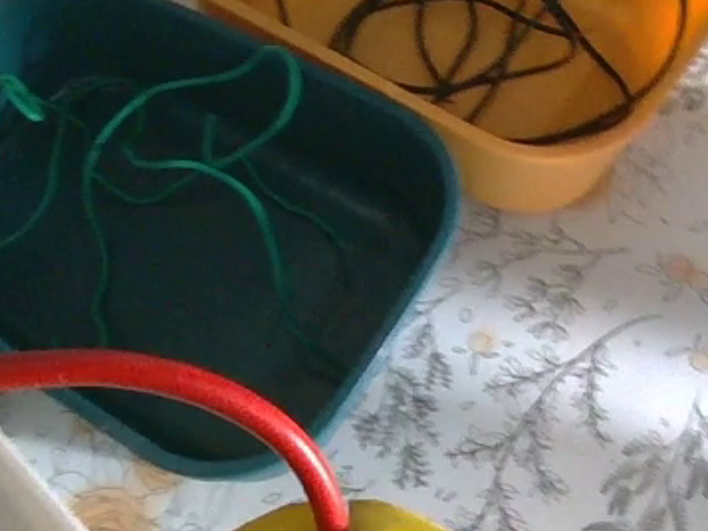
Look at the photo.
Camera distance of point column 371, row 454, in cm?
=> The depth is 30.9 centimeters.
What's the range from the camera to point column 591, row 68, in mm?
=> 386 millimeters, roughly.
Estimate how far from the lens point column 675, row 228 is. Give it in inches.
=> It's roughly 13.7 inches from the lens.
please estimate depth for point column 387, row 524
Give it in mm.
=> It's roughly 84 millimeters from the lens.
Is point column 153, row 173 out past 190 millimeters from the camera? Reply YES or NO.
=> YES.
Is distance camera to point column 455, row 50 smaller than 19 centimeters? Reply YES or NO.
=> NO.
